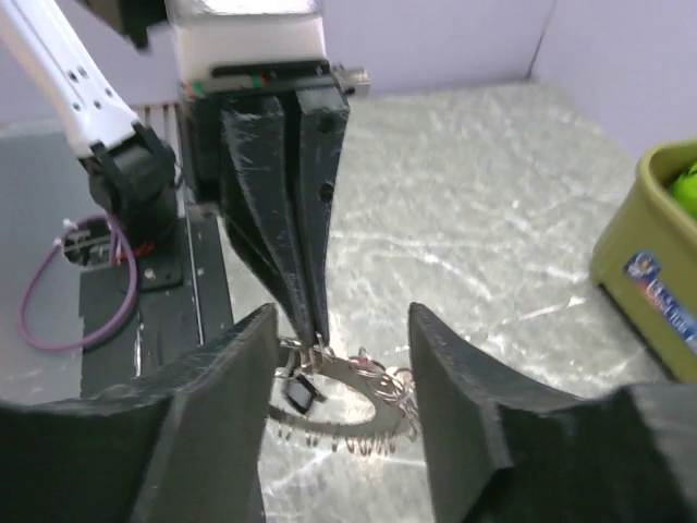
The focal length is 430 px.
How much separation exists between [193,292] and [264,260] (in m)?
0.325

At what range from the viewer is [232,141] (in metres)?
0.166

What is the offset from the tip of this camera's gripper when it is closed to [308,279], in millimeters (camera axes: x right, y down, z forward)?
(-18, -9, 60)

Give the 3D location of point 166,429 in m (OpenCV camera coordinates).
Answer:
(-0.029, 0.026, 0.066)

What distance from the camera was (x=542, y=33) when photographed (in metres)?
0.866

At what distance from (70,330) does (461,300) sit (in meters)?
0.450

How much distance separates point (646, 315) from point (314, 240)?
1.477ft

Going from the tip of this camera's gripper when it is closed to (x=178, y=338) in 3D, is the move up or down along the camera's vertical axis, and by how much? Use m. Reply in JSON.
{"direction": "down", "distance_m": 0.069}

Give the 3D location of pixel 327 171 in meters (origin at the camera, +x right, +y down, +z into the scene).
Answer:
(-0.013, -0.039, 0.191)

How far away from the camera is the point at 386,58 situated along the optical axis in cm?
80.2

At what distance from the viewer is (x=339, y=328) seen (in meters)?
0.495

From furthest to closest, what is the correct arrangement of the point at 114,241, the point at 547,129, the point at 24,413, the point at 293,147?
the point at 547,129
the point at 114,241
the point at 293,147
the point at 24,413

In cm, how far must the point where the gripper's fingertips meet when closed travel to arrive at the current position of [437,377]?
5.7

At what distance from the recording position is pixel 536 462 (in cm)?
5.2

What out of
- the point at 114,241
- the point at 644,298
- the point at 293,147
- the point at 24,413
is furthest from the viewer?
the point at 114,241

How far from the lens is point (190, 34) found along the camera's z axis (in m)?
0.158

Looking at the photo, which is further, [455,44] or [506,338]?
[455,44]

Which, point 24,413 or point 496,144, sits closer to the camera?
point 24,413

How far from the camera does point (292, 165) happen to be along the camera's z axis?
0.614 ft

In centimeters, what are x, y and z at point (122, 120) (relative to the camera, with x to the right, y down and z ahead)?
(-24.2, -14.4, 43.9)

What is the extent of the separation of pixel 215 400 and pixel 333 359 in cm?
14.8

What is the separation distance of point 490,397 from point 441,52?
2.894 feet

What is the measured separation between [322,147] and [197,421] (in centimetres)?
13.1

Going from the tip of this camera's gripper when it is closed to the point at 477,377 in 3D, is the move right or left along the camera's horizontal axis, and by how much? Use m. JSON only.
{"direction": "right", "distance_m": 0.029}

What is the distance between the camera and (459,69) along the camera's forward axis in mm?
870

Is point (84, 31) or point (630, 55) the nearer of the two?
point (84, 31)

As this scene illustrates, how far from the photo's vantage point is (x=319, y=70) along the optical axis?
180 mm
